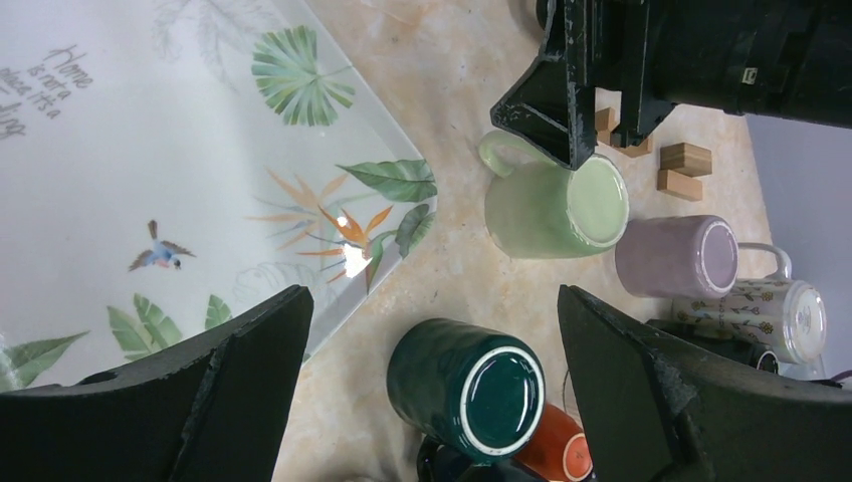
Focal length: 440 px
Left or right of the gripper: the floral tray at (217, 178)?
left
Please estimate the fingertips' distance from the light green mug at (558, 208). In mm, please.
198
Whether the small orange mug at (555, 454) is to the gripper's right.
yes
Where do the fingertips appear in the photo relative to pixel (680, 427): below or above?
above
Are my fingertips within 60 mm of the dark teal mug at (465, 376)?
no
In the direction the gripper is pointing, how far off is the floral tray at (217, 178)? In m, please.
0.125
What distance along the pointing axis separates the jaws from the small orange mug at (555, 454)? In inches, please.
0.5
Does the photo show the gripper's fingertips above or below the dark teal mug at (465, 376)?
above
